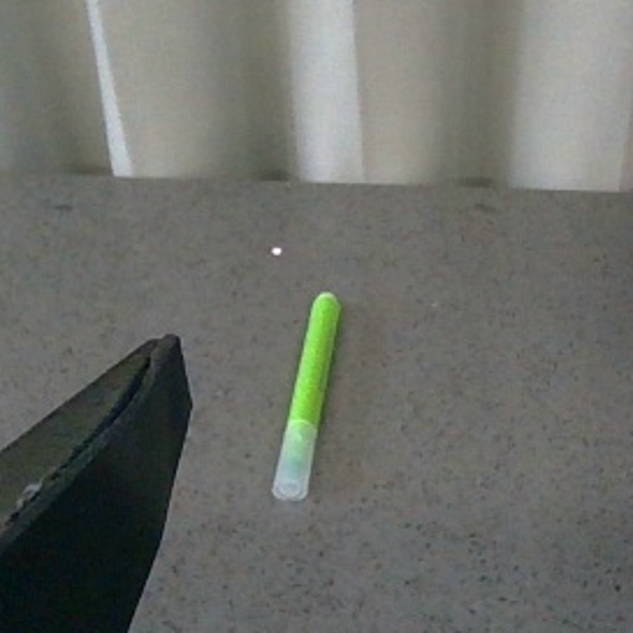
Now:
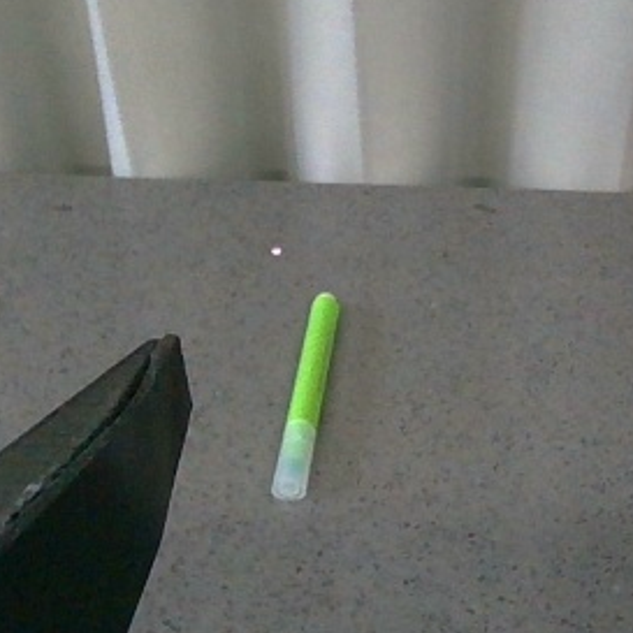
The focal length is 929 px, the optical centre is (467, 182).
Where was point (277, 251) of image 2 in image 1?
[277, 251]
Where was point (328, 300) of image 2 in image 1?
[328, 300]
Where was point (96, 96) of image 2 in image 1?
[96, 95]
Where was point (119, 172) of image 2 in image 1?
[119, 172]
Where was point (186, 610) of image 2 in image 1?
[187, 611]
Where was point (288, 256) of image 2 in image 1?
[288, 255]
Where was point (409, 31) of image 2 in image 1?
[410, 30]
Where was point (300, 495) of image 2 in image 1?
[301, 495]
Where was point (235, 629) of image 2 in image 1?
[236, 630]
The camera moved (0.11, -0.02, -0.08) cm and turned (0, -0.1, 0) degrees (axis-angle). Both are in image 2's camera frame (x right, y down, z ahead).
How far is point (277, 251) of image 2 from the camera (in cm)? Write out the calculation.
In image 1: (277, 251)
Lens distortion: small
Corrected for the turn = (277, 251) rotated by (0, 0.1, 0) degrees = (279, 251)
Shift in x = 279 - 277 = 2 px, too small to triangulate
Depth ≈ 58.1 cm
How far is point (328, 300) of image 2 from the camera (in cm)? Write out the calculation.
In image 1: (328, 300)
Lens distortion: small
Corrected for the turn = (328, 300) rotated by (0, 0.1, 0) degrees = (330, 300)
Shift in x = 330 - 328 = 2 px, too small to triangulate
Depth ≈ 52.1 cm
